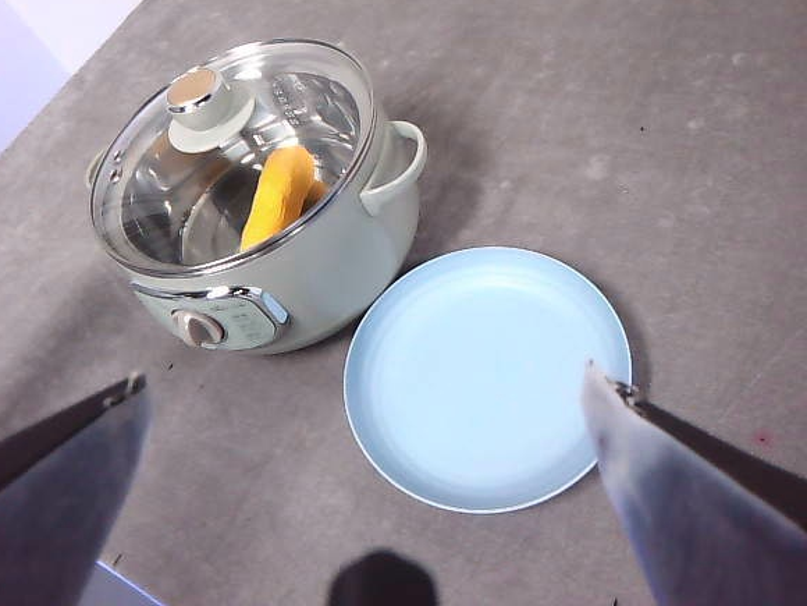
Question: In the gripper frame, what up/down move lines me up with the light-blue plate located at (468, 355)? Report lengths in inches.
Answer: The gripper should go 6.1 inches down.

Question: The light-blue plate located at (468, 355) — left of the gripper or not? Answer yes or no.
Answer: no

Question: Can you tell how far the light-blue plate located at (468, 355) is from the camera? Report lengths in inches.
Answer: Somewhere near 18.3 inches.

